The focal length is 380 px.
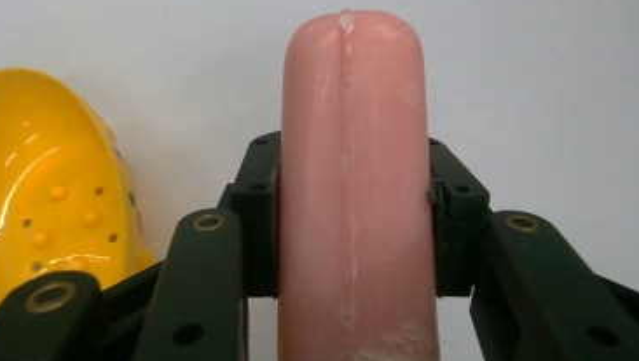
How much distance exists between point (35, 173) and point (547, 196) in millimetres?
260

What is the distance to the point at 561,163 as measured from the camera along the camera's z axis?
220 millimetres

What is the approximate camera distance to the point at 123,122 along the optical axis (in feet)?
0.69

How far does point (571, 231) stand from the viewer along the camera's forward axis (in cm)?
20.5

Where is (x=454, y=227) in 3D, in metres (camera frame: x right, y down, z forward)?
(0.027, 0.009, 0.077)

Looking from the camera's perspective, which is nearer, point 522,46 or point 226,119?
point 226,119

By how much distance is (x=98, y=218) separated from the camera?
6.59 inches

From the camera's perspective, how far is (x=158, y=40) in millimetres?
232

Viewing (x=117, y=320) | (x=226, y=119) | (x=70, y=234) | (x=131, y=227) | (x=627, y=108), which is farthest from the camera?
(x=627, y=108)

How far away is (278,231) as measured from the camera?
82mm

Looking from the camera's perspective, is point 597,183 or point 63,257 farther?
point 597,183

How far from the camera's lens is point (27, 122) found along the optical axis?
167 mm

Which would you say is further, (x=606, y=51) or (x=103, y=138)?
(x=606, y=51)

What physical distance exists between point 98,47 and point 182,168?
98mm

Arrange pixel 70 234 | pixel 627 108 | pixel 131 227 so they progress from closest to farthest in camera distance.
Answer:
pixel 131 227 → pixel 70 234 → pixel 627 108

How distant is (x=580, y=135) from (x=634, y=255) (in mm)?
73

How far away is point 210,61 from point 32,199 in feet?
0.39

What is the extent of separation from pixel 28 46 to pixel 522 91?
30.3cm

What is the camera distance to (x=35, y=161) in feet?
0.56

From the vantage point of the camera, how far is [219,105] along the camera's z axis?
0.22 meters

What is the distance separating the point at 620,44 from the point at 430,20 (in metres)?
0.13

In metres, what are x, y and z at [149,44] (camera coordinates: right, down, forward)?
(-0.105, -0.084, 0.230)

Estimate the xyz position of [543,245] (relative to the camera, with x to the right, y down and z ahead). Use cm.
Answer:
(4.1, 1.2, 6.8)
